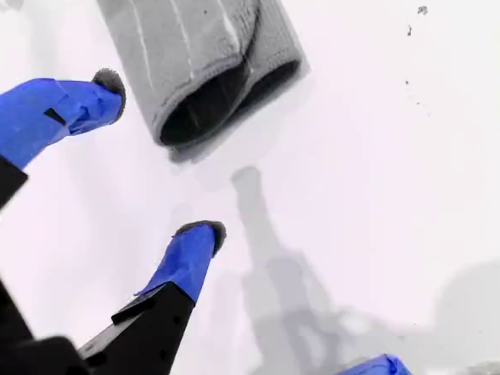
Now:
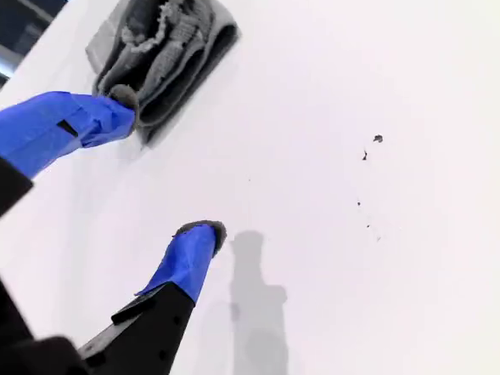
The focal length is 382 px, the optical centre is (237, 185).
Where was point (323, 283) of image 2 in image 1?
[402, 185]
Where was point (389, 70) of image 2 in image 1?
out of view
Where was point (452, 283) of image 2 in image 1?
out of view
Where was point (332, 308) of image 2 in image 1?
[412, 204]
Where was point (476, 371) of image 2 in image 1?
out of view
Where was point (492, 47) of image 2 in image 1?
out of view
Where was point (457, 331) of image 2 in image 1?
out of view
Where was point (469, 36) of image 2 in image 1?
out of view
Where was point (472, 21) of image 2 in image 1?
out of view
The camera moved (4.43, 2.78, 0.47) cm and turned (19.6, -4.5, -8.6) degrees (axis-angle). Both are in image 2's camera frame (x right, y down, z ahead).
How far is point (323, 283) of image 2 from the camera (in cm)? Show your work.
Match in image 1: (402, 185)
Lens distortion: small
With the camera's turn undone = (402, 185) rotated by (-19.6, 4.5, 8.6) degrees = (441, 355)
Shift in x = 441 − 323 = 118 px
Pixels from centre = 441 − 237 = 204 px
Depth = (focal length × move right − pixels from centre × move ahead) / shift = (382 × 4.43 − 204 × 0.47) / 118 = (1692.26 − 95.88) / 118 = 1596.38 / 118 = 13.5 cm
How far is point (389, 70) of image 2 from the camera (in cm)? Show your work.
Match in image 1: out of view, so can't triangulate
Depth by eye ≈ 14.7 cm
